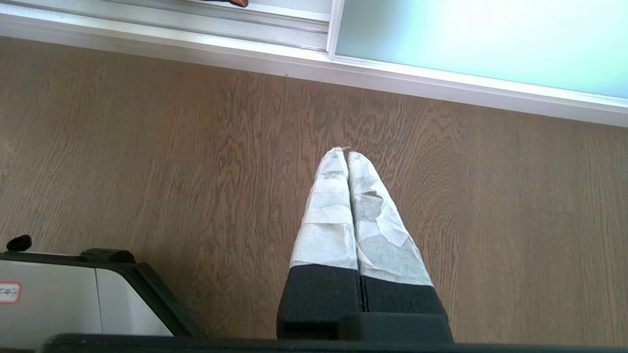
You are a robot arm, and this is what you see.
What's the camera depth reading for pixel x=434, y=209? Answer in a sentence.
The depth is 63.8 cm.
what is distance between pixel x=352, y=102 and pixel x=434, y=209
Tell me briefly.
Somewhere around 27.9 cm.
i need the depth for pixel x=344, y=29
Tell me briefly.
Maybe 53.0 cm.
distance from camera to pixel x=181, y=290? Tell me briefly.
59.0 cm from the camera.
Has pixel x=352, y=102 got more than 200 cm of space between it and the camera? (Y/N)
N.
